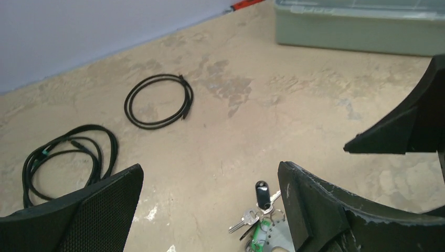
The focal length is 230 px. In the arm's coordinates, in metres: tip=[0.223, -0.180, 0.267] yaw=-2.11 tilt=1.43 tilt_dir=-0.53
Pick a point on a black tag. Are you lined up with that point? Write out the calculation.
Black tag: pixel (262, 192)
Spot straight below the gripper: (234, 231)
Gap right in the image: about 0.049 m
Gap up in the image: about 0.060 m
Image right, in the arm's axes = (cos(yaw), sin(yaw)) = (cos(-2.11), sin(-2.11)) = (-0.513, -0.858)
Image up, in the arm's axes = (-sin(yaw), cos(yaw)) = (0.858, -0.513)
Move = gap right * image right + gap up * image up = 0.049 * (-0.513, -0.858) + 0.060 * (0.858, -0.513) = (0.026, -0.073) m
Goal = tip + move = (0.223, -0.180) + (0.026, -0.073) = (0.249, -0.253) m
Length of the move = sqrt(0.026^2 + (-0.073)^2) = 0.077 m
Lined up (within 0.02 m)? 0.077 >= 0.02, so no
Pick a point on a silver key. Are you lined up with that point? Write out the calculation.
Silver key: pixel (244, 220)
Spot straight below the gripper: (234, 231)
Gap right in the image: about 0.017 m
Gap up in the image: about 0.015 m
Image right, in the arm's axes = (cos(yaw), sin(yaw)) = (cos(-2.11), sin(-2.11)) = (-0.513, -0.858)
Image up, in the arm's axes = (-sin(yaw), cos(yaw)) = (0.858, -0.513)
Move = gap right * image right + gap up * image up = 0.017 * (-0.513, -0.858) + 0.015 * (0.858, -0.513) = (0.004, -0.022) m
Goal = tip + move = (0.223, -0.180) + (0.004, -0.022) = (0.227, -0.202) m
Length of the move = sqrt(0.004^2 + (-0.022)^2) = 0.022 m
Lined up (within 0.02 m)? 0.022 >= 0.02, so no
